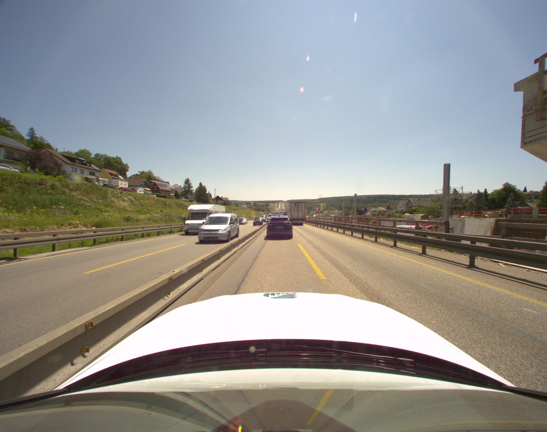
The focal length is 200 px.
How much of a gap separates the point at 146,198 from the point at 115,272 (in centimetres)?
6317

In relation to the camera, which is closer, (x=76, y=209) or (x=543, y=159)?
(x=543, y=159)

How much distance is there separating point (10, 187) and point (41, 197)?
2.97m

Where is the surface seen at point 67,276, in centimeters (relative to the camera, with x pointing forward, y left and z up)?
(533, 547, -160)

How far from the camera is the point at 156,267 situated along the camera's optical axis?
6086 mm

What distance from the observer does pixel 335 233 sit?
58.6 ft

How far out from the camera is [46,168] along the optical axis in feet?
161

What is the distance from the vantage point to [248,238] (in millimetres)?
12697

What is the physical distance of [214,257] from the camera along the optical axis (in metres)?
6.22

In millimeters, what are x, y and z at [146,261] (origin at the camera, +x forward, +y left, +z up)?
(7167, 4572, -1605)

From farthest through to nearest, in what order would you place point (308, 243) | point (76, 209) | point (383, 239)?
point (76, 209) → point (383, 239) → point (308, 243)

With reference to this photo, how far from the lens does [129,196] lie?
49.5 metres

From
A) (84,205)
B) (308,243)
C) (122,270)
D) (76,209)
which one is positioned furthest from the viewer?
(84,205)

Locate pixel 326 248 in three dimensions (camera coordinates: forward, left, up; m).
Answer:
(9.44, -2.28, -1.54)

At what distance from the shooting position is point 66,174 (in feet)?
180

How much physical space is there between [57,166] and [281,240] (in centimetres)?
6776

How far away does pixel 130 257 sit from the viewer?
777 cm

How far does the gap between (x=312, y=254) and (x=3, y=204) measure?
3144 centimetres

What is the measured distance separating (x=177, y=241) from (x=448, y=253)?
45.7 feet

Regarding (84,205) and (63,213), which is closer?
(63,213)

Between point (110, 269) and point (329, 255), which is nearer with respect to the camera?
point (110, 269)

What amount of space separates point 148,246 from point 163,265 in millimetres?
5473

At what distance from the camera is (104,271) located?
5808mm
